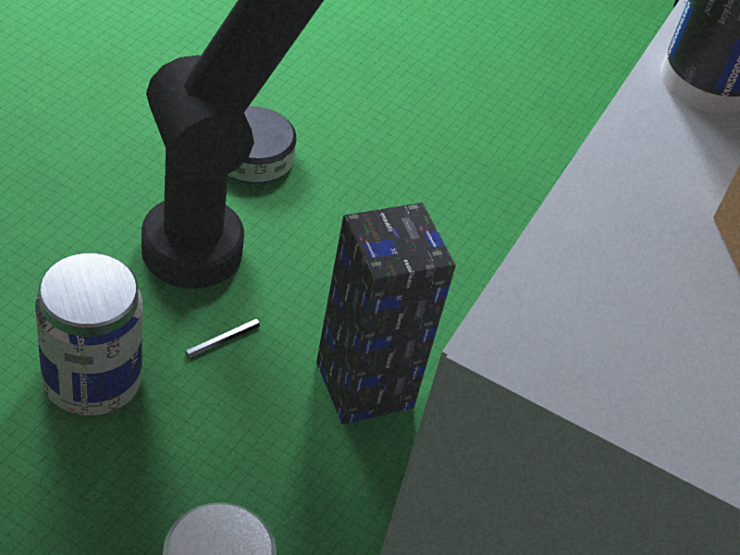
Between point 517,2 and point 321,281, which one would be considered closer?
point 321,281

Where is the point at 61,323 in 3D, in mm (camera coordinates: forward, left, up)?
(943, 235, -35)

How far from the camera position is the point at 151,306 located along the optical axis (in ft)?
3.658

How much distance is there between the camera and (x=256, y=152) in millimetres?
1218

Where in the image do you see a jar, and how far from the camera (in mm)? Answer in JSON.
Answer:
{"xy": [90, 334], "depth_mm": 948}

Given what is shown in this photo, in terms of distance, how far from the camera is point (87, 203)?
1188mm

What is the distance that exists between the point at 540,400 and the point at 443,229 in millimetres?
602

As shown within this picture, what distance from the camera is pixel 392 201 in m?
1.250

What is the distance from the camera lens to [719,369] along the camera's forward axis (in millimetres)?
675

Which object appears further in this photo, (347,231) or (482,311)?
(347,231)

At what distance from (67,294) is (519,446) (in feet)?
1.424

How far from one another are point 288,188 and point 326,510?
0.370m

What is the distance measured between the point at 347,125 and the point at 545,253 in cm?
63.3

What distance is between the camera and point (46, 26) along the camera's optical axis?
53.26 inches

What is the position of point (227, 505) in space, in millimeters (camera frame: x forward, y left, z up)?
(952, 110, -176)

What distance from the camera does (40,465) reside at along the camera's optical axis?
3.251 ft

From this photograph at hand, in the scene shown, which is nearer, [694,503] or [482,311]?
[694,503]

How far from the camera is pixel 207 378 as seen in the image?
1.071 metres
